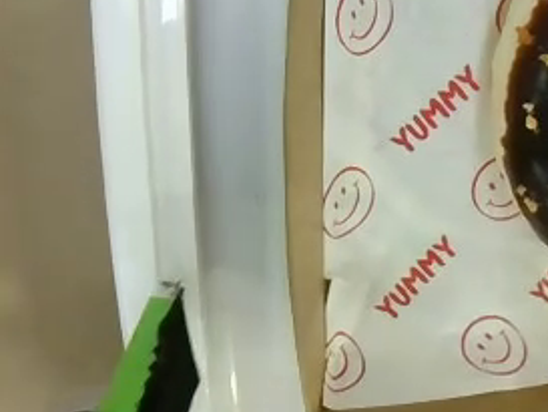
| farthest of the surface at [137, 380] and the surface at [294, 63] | surface at [294, 63] |
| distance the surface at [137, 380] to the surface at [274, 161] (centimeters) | 7.1 |
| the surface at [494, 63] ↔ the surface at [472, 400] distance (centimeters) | 8.7 |
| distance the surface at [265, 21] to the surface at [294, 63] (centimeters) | 1.5 |
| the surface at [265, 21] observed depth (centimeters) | 15.8 |
